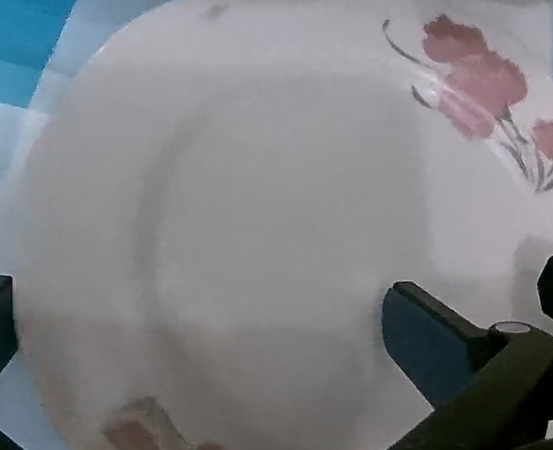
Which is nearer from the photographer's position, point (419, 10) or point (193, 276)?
point (193, 276)

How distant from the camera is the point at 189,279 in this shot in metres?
0.155

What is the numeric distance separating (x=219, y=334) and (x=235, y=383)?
13 mm

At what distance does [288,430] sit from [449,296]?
0.056m

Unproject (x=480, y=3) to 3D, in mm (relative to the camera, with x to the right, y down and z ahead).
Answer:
(76, -78, 216)

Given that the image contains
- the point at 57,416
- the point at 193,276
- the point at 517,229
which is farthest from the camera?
the point at 517,229

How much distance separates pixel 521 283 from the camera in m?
0.172

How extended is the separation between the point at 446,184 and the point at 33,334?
0.384 feet

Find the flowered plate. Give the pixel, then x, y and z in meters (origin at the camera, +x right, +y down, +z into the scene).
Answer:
(297,183), at (0.006, -0.011, 0.171)

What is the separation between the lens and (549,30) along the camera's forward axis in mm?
219

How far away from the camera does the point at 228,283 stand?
15.7 centimetres

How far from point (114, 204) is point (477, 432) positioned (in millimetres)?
105

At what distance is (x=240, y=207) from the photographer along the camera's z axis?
165 millimetres

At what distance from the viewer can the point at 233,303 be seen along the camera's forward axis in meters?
0.156

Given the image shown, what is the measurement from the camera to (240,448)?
140 millimetres

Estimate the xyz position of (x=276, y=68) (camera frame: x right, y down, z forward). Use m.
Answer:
(0.000, -0.044, 0.178)

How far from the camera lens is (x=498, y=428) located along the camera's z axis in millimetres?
77

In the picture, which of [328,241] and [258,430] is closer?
[258,430]
